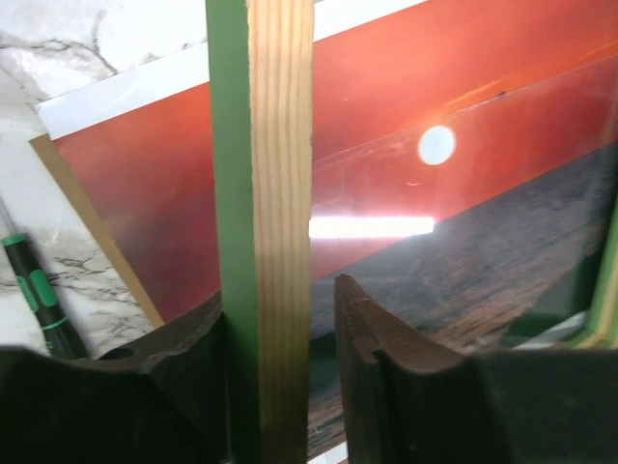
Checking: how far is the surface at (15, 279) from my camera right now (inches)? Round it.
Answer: about 8 in
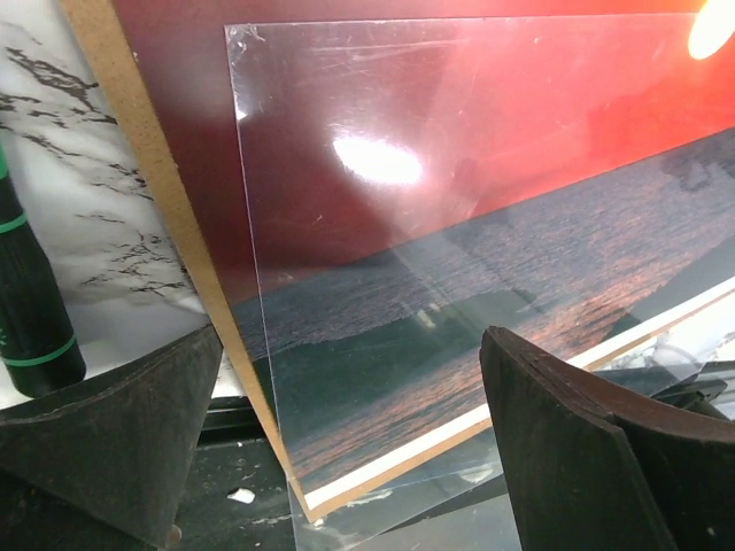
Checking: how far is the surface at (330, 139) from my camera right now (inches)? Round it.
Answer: about 5 in
